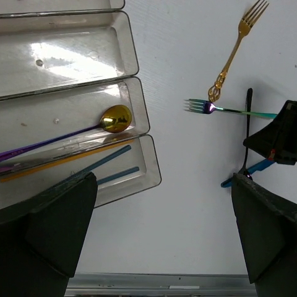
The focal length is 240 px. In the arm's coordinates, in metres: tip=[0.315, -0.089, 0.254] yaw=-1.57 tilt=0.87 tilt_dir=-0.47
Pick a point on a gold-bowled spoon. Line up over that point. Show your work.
Gold-bowled spoon: at (116, 118)
Spot straight below the gripper: (92, 142)
Offset right in the picture ≈ 0.033 m
Offset up in the picture ≈ 0.034 m
Picture right, in the arm's axes = (cos(yaw), sin(yaw)) = (cos(-1.57), sin(-1.57)) = (0.001, -1.000)
Picture up, in the arm's axes = (-sin(yaw), cos(yaw)) = (1.000, 0.001)
Move = offset right × picture right + offset up × picture up = 0.033 × (0.001, -1.000) + 0.034 × (1.000, 0.001) = (0.034, -0.033) m
Goal = tip + move = (0.315, -0.089) + (0.034, -0.033) = (0.349, -0.122) m
Distance to move = √(0.034² + (-0.033)²) = 0.047 m
Lined up already (within 0.02 m)? 0.047 ≥ 0.02, so no
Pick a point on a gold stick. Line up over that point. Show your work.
Gold stick: at (59, 162)
Spot straight below the gripper: (92, 142)
Offset right in the picture ≈ -0.048 m
Offset up in the picture ≈ -0.027 m
Picture right, in the arm's axes = (cos(yaw), sin(yaw)) = (cos(-1.57), sin(-1.57)) = (0.001, -1.000)
Picture up, in the arm's axes = (-sin(yaw), cos(yaw)) = (1.000, 0.001)
Move = offset right × picture right + offset up × picture up = -0.048 × (0.001, -1.000) + (-0.027) × (1.000, 0.001) = (-0.027, 0.048) m
Goal = tip + move = (0.315, -0.089) + (-0.027, 0.048) = (0.288, -0.041) m
Distance to move = √((-0.027)² + 0.048²) = 0.055 m
Lined up already (within 0.02 m)? 0.055 ≥ 0.02, so no
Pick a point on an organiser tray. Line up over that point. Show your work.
Organiser tray: at (136, 68)
Spot straight below the gripper: (92, 142)
Offset right in the picture ≈ 0.068 m
Offset up in the picture ≈ 0.111 m
Picture right, in the arm's axes = (cos(yaw), sin(yaw)) = (cos(-1.57), sin(-1.57)) = (0.001, -1.000)
Picture up, in the arm's axes = (-sin(yaw), cos(yaw)) = (1.000, 0.001)
Move = offset right × picture right + offset up × picture up = 0.068 × (0.001, -1.000) + 0.111 × (1.000, 0.001) = (0.111, -0.068) m
Goal = tip + move = (0.315, -0.089) + (0.111, -0.068) = (0.426, -0.157) m
Distance to move = √(0.111² + (-0.068)²) = 0.130 m
Lined up already (within 0.02 m)? 0.130 ≥ 0.02, so no
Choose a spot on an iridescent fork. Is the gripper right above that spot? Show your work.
Iridescent fork: at (225, 110)
Spot straight below the gripper: (92, 142)
Offset right in the picture ≈ 0.243 m
Offset up in the picture ≈ 0.049 m
Picture right, in the arm's axes = (cos(yaw), sin(yaw)) = (cos(-1.57), sin(-1.57)) = (0.001, -1.000)
Picture up, in the arm's axes = (-sin(yaw), cos(yaw)) = (1.000, 0.001)
Move = offset right × picture right + offset up × picture up = 0.243 × (0.001, -1.000) + 0.049 × (1.000, 0.001) = (0.049, -0.243) m
Goal = tip + move = (0.315, -0.089) + (0.049, -0.243) = (0.364, -0.332) m
Distance to move = √(0.049² + (-0.243)²) = 0.248 m
Lined up (within 0.02 m)? 0.248 ≥ 0.02, so no
